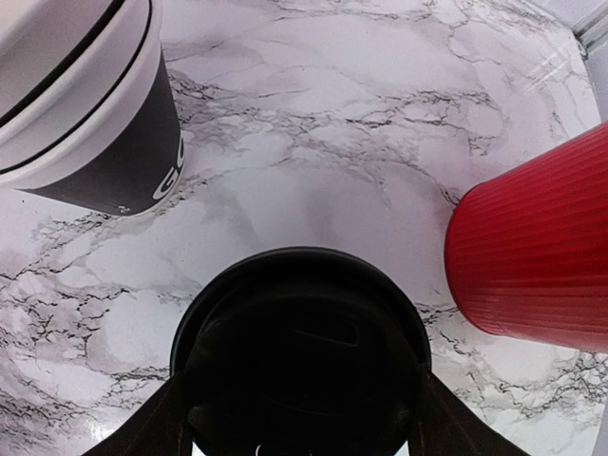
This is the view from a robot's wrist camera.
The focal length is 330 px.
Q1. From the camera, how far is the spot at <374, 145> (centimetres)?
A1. approx. 19 centimetres

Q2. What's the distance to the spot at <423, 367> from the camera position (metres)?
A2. approx. 0.09 metres

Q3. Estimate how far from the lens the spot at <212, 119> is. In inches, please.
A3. approx. 7 inches

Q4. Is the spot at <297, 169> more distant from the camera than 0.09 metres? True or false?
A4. true

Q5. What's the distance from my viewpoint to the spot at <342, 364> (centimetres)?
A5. approx. 8 centimetres

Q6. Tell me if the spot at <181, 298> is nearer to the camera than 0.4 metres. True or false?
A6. true

